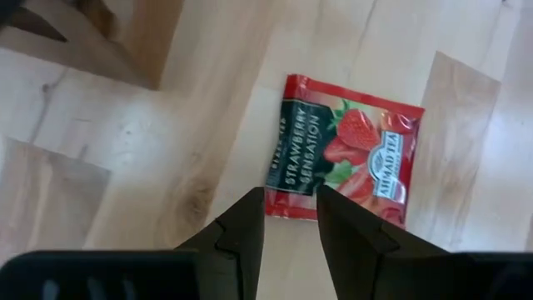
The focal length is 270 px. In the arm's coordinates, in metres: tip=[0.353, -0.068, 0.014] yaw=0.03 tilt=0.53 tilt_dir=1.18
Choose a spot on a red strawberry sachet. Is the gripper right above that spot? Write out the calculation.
Red strawberry sachet: pixel (349, 150)
Spot straight below the gripper: (283, 198)
Gap right in the picture ≈ 0.032 m
Gap up in the picture ≈ 0.023 m
Picture right, in the arm's axes = (cos(yaw), sin(yaw)) = (cos(0.03), sin(0.03)) = (1.000, 0.030)
Picture up, in the arm's axes = (-sin(yaw), cos(yaw)) = (-0.030, 1.000)
Move = gap right × picture right + gap up × picture up = 0.032 × (1.000, 0.030) + 0.023 × (-0.030, 1.000) = (0.031, 0.024) m
Goal = tip + move = (0.353, -0.068) + (0.031, 0.024) = (0.384, -0.044) m
Length of the move = √(0.031² + 0.024²) = 0.039 m
Lined up (within 0.02 m)? 0.039 ≥ 0.02, so no
